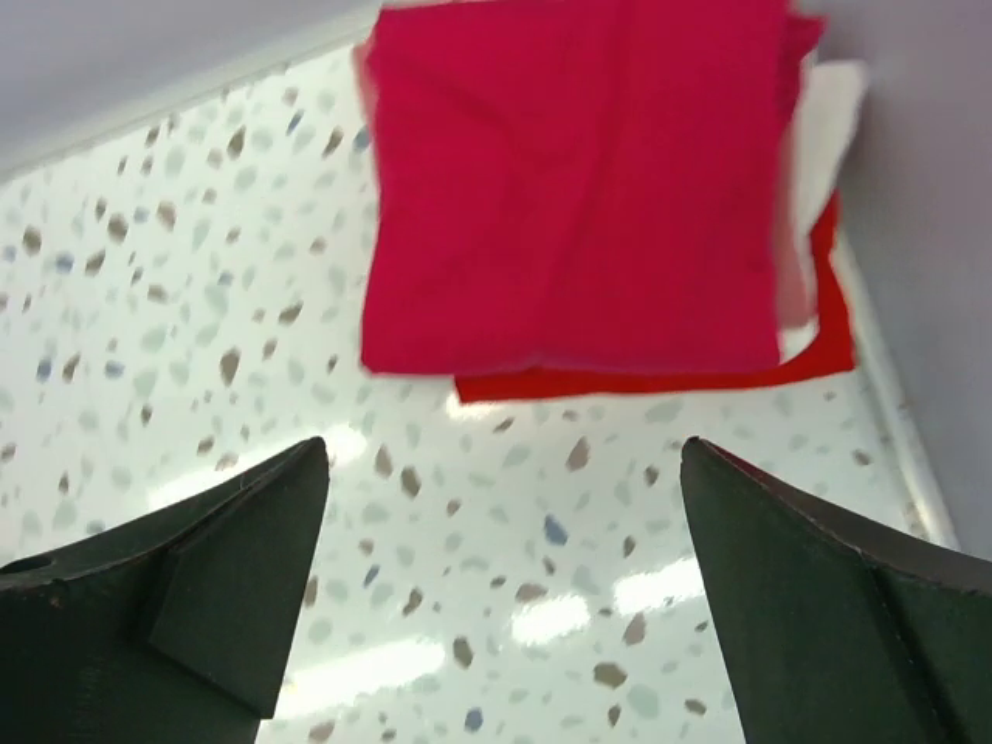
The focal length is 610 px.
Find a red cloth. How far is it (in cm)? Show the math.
Location: (577, 151)
Edges: (380, 187), (774, 187)
Span in the image = 774 - 380 = 394 px
Real span ~ 21.4 cm
Depth = focal length * real span / span in the image = 610 * 21.4 / 394 = 33.1 cm
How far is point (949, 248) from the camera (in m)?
0.315
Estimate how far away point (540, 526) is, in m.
0.408
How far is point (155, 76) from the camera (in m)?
0.438
